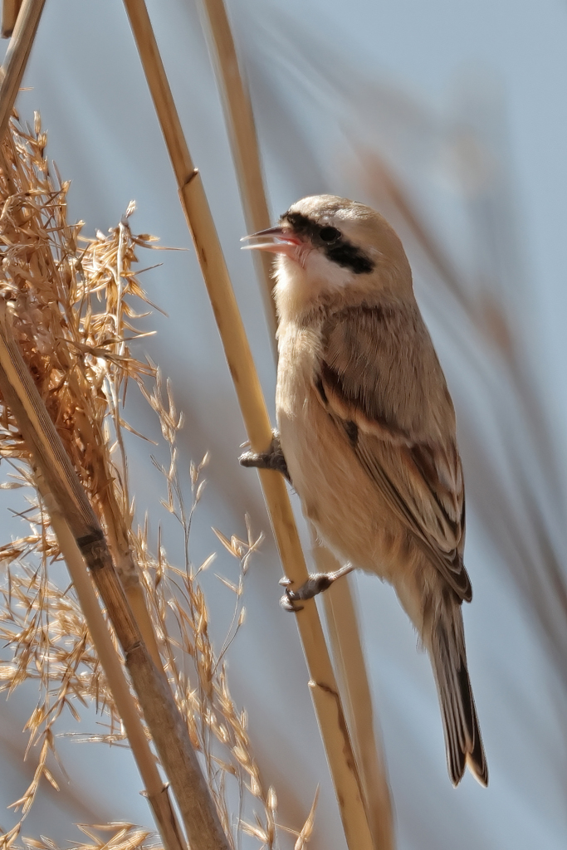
Operator: real length of the bird?
A: 5 centimeters
B: 11 centimeters
C: 45 centimeters
D: 22 centimeters
Robot: B: 11 centimeters
Operator: Let's figure out how wide the bird is.
A: 9 centimeters
B: 18 centimeters
C: 4 centimeters
Robot: C: 4 centimeters
Operator: Tell me the distance from the viewpoint to the bird.
A: 29 centimeters
B: 14 centimeters
C: 21 centimeters
Robot: C: 21 centimeters
